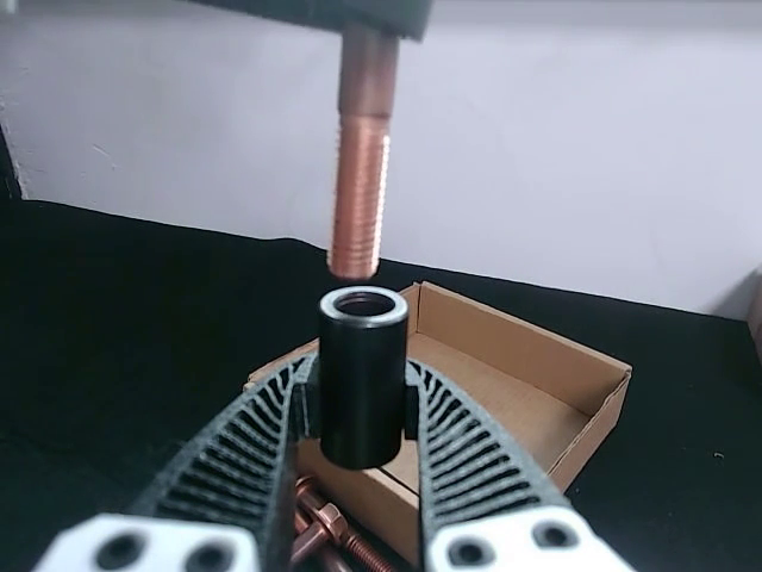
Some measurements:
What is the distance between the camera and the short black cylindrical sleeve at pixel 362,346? 0.113 m
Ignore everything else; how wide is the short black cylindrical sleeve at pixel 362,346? 0.019 m
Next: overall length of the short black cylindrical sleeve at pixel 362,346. 0.042 m
